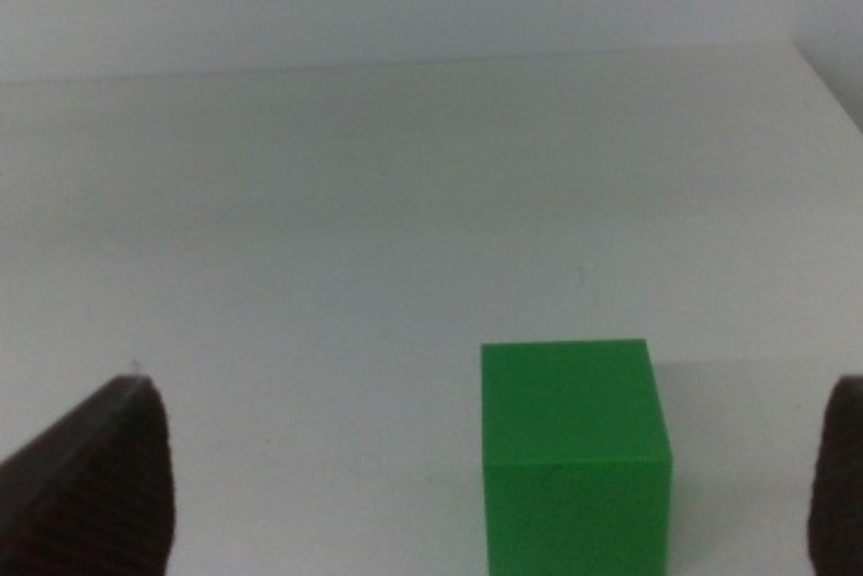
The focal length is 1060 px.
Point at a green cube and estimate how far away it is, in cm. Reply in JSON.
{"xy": [577, 459], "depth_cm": 28.6}
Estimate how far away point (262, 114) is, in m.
0.597
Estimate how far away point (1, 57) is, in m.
0.648
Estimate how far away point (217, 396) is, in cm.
39.8
